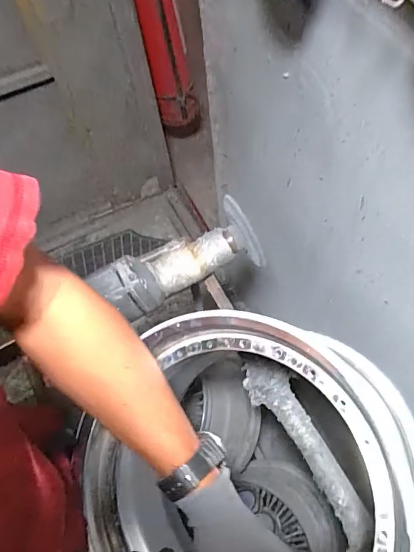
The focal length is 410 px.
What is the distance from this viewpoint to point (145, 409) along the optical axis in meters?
0.339

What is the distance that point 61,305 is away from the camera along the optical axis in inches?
13.52

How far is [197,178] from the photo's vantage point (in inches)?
68.19

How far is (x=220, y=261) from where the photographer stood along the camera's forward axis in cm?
69.8

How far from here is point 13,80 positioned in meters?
1.186

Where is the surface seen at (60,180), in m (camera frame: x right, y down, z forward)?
(-0.489, -0.300, 1.576)

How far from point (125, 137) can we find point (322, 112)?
108.0cm

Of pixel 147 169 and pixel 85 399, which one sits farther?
pixel 147 169

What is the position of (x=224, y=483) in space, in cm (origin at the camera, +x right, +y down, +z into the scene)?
(1.6, 19.1, 34.3)

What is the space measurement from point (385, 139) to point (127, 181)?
1230 millimetres

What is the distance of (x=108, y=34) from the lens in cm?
137.3

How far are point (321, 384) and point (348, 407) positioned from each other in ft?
0.122

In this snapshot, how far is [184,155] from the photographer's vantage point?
1802 millimetres

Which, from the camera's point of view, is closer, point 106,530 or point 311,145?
point 106,530

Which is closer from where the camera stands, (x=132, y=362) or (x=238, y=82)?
(x=132, y=362)

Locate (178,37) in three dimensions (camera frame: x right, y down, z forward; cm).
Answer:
(-6.6, -69.7, 140.2)

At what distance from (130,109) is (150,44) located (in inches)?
8.22

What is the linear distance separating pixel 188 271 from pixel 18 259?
1.317ft

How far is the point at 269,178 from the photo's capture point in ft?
2.688

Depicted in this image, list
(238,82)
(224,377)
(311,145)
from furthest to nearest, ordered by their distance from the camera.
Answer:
(224,377) > (238,82) > (311,145)

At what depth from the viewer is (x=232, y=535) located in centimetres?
31.0

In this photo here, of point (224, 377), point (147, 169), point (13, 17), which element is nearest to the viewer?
point (224, 377)

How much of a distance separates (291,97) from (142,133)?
0.994 m
